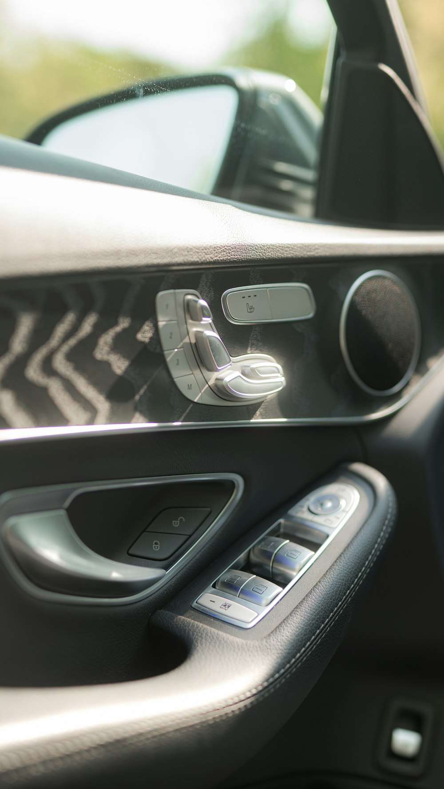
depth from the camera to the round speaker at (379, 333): 69.8cm.
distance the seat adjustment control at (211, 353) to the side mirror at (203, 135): 25.5cm.
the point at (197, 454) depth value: 57.7cm.
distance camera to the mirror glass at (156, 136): 68.6cm.
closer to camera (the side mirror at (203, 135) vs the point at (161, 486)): The point at (161, 486).
